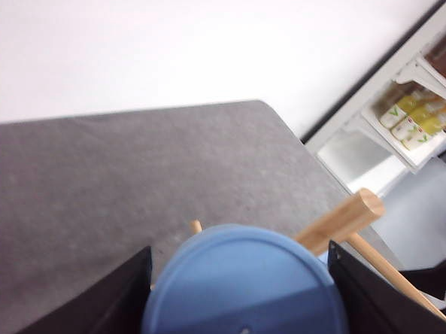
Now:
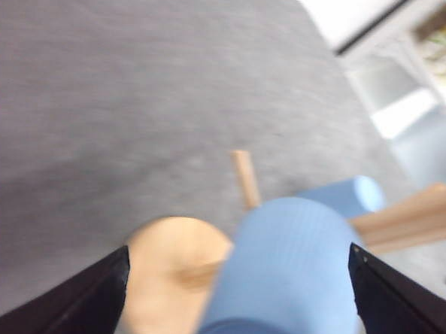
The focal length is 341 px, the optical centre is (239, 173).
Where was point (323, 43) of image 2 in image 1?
[286, 130]
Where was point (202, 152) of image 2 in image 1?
[185, 229]
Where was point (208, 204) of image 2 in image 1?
hidden
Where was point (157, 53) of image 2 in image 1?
[146, 158]
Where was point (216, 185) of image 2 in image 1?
hidden
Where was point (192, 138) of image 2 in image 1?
[176, 219]
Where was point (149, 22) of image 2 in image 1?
[139, 136]
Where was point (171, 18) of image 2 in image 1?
[157, 130]
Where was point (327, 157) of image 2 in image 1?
[295, 223]
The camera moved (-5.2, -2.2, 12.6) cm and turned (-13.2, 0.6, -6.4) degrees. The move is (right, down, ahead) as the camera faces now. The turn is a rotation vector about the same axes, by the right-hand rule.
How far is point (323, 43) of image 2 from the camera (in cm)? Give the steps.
Match in image 1: (286, 130)
Lens distortion: small
Corrected for the turn = (286, 130) rotated by (13.2, -0.6, 6.4) degrees = (294, 52)
Disparity in x = 294 - 323 = -29 px
Pixels from centre = 294 - 239 = 55 px
Depth = (focal length · move right - pixels from centre · move ahead) / disparity = (341 · (-5.2) - 55 · 12.6) / (-29) = (-1773.2 - 693) / (-29) = -2466.2 / (-29) = 85.0 cm
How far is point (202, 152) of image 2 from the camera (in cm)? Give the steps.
Match in image 1: (185, 229)
Lens distortion: small
Corrected for the turn = (185, 229) rotated by (13.2, -0.6, 6.4) degrees = (180, 144)
Disparity in x = 180 - 202 = -22 px
Pixels from centre = 180 - 239 = -59 px
Depth = (focal length · move right - pixels from centre · move ahead) / disparity = (341 · (-5.2) - (-59) · 12.6) / (-22) = (-1773.2 - (-743.4)) / (-22) = -1029.8 / (-22) = 46.8 cm
